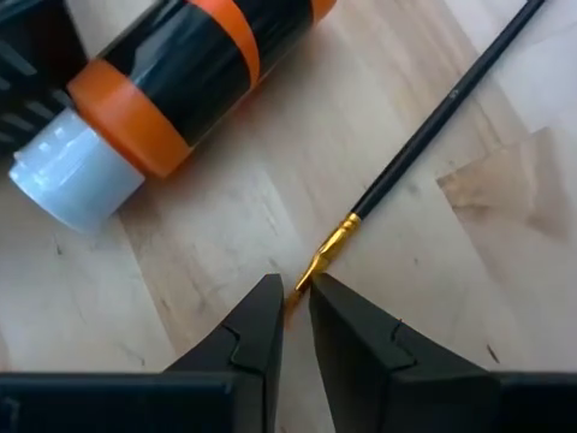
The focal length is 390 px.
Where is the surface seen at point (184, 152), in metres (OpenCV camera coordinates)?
(-0.027, -0.017, 0.101)

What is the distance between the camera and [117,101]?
0.284 ft

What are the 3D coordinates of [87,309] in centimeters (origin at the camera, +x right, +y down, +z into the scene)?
(-5.6, 2.6, 10.5)

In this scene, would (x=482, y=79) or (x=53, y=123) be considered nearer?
(x=53, y=123)

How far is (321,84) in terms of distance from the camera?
0.397 feet

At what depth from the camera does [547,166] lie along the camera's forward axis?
0.389ft

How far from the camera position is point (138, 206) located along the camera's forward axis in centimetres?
11.1

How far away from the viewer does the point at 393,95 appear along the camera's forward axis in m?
0.121

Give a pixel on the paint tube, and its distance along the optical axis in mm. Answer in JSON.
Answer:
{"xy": [164, 66], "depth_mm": 89}

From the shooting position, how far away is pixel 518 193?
0.383ft

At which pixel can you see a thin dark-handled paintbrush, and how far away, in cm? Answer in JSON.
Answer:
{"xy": [422, 137], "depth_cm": 11.7}

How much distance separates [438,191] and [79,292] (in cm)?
10.6

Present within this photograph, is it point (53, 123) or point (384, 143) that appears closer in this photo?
point (53, 123)

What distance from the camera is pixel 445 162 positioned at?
118 mm

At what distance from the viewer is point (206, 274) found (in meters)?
0.108

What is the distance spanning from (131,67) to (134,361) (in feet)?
0.248

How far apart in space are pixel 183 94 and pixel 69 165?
0.032m

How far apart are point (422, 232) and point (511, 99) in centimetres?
5.1

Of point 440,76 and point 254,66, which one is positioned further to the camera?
point 440,76
